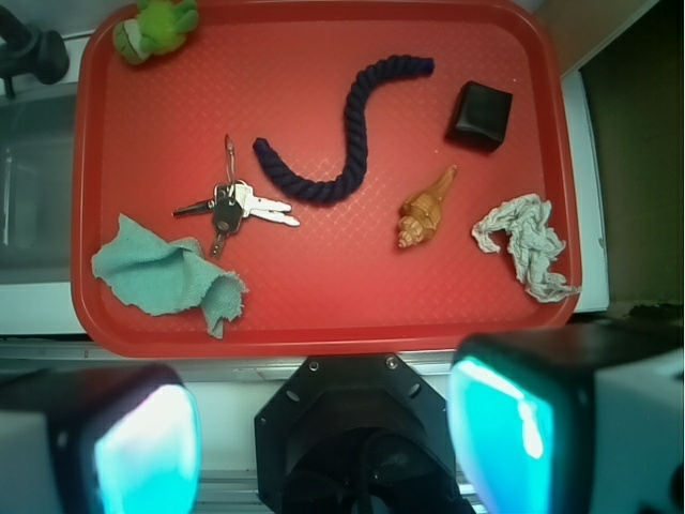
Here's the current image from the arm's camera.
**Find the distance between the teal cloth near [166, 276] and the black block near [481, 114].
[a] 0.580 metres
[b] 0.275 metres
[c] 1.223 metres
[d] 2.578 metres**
[b] 0.275 metres

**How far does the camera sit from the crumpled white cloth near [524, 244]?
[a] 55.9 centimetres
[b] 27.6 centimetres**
[b] 27.6 centimetres

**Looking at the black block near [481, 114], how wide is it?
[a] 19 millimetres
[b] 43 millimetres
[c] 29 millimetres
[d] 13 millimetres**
[b] 43 millimetres

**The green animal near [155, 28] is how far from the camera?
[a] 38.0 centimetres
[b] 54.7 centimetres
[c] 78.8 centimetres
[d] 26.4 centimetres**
[d] 26.4 centimetres

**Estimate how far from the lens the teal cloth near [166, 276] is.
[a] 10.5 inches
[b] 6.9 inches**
[a] 10.5 inches

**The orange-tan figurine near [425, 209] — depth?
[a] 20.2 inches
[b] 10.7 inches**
[b] 10.7 inches

